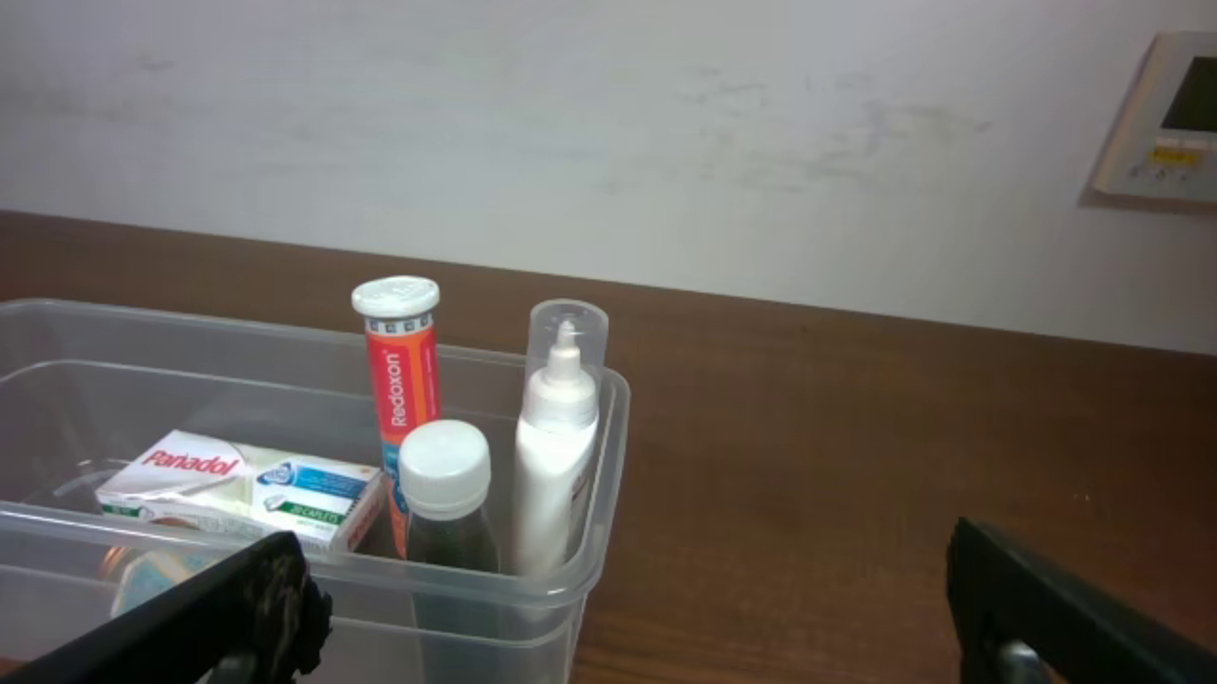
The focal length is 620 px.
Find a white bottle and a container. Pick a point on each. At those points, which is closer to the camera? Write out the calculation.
White bottle: pixel (556, 430), depth ≈ 24.0 cm
Container: pixel (120, 377), depth ≈ 32.5 cm
Compare the depths: 24.0 < 32.5
Closer to the camera: white bottle
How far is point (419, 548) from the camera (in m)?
0.21
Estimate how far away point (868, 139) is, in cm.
53.6
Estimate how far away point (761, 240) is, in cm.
59.3
